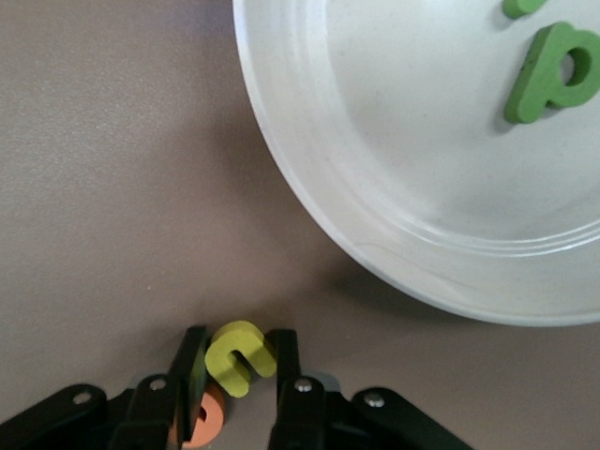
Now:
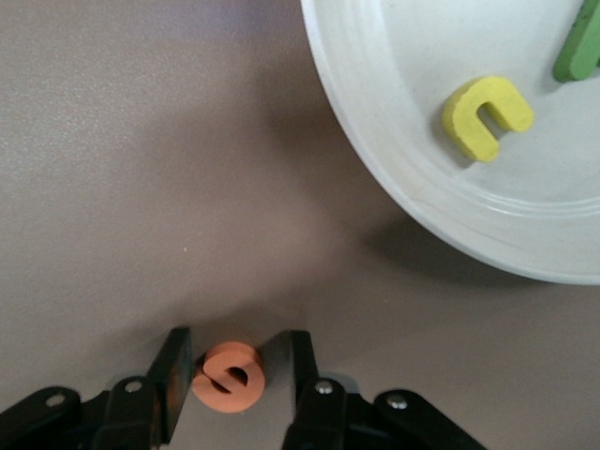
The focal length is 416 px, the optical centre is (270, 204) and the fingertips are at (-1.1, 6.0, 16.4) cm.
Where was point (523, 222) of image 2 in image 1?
[480, 261]
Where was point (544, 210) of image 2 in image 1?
[502, 248]
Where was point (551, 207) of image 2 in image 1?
[509, 245]
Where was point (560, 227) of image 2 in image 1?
[518, 266]
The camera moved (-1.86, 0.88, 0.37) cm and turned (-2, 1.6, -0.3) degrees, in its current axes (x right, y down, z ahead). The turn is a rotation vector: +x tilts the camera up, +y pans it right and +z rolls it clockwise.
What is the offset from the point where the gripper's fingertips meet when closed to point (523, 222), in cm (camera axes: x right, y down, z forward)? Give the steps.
Same point in image 1: (480, 261)
Lens distortion: small
Without the rotation = (480, 261) rotated by (2, -1.6, 0.3) degrees = (465, 247)
Disparity in x = 465 - 523 = -58 px
Pixels from centre = 465 - 270 = 195 px
Depth = (focal length * move right - pixels from centre * move ahead) / disparity = (416 * (-1.86) - 195 * 0.37) / (-58) = (-773.76 - 72.15) / (-58) = -845.91 / (-58) = 14.6 cm
Right of the camera = (x - centre x) * depth / focal length = (523 - 270) * 14.6 / 416 = 8.9 cm
Down from the camera = (y - centre y) * depth / focal length = (222 - 204) * 14.6 / 416 = 0.6 cm
Offset = (right, down, depth) - fingertips = (8.9, 0.6, 14.6) - (-1.1, 6.0, 16.4) = (10.0, -5.4, -1.8) cm
Between the fingers? no
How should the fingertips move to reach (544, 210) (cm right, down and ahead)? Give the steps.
Same point in image 1: (502, 248)
Lens distortion: small
Without the rotation = (502, 248) rotated by (2, -1.6, 0.3) degrees = (486, 234)
Disparity in x = 486 - 544 = -58 px
Pixels from centre = 486 - 270 = 216 px
Depth = (focal length * move right - pixels from centre * move ahead) / disparity = (416 * (-1.86) - 216 * 0.37) / (-58) = (-773.76 - 79.92) / (-58) = -853.68 / (-58) = 14.7 cm
Right of the camera = (x - centre x) * depth / focal length = (544 - 270) * 14.7 / 416 = 9.7 cm
Down from the camera = (y - centre y) * depth / focal length = (210 - 204) * 14.7 / 416 = 0.2 cm
Offset = (right, down, depth) - fingertips = (9.7, 0.2, 14.7) - (-1.1, 6.0, 16.4) = (10.8, -5.8, -1.7) cm
Between the fingers? no
